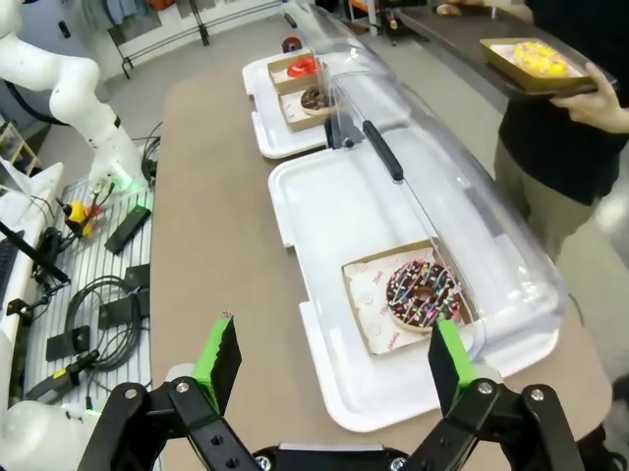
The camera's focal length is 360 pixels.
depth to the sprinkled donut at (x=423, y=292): 42 centimetres
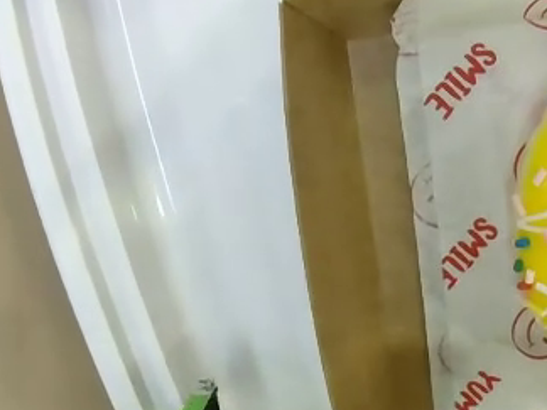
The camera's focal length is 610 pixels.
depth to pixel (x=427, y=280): 15 centimetres
